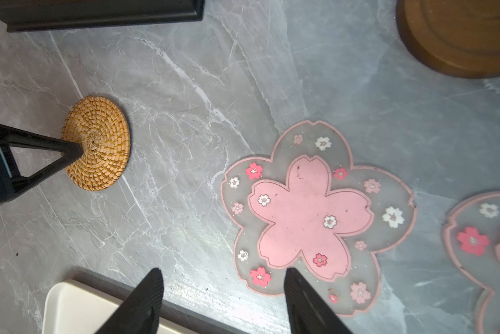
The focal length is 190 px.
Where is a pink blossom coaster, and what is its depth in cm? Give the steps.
Position in the image: (312, 209)
Edges: (270, 295), (347, 143)
Apparent span = √((347 - 270)² + (295 - 143)²) = 170 px
Real span ≈ 14.3 cm
Distance = focal length · real span / apparent span = 190 · 14.3 / 170 = 16.0 cm
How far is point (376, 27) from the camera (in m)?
0.160
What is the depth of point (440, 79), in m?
0.148
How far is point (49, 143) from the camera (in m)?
0.206
